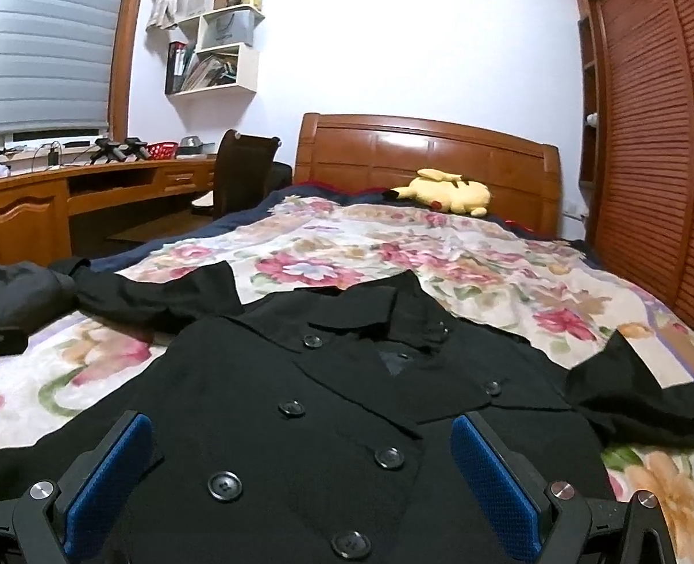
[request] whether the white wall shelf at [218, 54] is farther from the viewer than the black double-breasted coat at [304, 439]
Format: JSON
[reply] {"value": true}
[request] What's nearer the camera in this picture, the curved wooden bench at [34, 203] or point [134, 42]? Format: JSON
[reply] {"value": "curved wooden bench at [34, 203]"}
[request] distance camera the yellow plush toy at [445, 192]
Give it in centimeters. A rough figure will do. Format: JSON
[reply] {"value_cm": 146}
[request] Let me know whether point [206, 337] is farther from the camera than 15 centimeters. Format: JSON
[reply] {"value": true}
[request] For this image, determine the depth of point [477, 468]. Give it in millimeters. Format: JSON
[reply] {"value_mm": 92}
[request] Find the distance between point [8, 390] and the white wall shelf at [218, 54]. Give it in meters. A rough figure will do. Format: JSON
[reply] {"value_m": 1.89}
